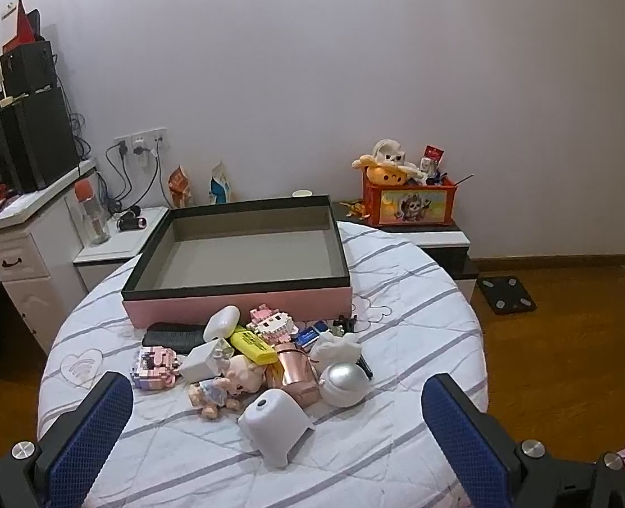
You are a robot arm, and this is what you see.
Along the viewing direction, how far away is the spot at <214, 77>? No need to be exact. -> 1172 millimetres
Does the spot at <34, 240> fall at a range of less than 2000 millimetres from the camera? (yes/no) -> yes
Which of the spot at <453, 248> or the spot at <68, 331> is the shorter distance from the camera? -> the spot at <68, 331>
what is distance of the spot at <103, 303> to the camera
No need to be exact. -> 447 millimetres
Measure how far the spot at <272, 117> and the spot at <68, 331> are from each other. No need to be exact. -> 1106 millimetres
